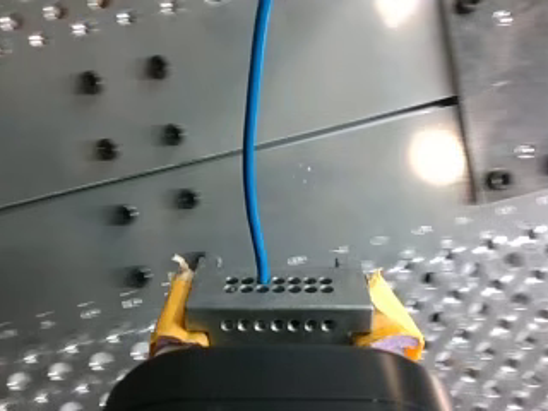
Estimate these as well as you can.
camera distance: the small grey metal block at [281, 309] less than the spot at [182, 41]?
Yes

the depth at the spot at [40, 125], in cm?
Around 23.5 centimeters

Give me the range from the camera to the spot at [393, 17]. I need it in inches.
Around 9.3 inches

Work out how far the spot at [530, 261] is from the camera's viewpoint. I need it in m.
Around 0.247 meters

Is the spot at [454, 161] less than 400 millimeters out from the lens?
Yes

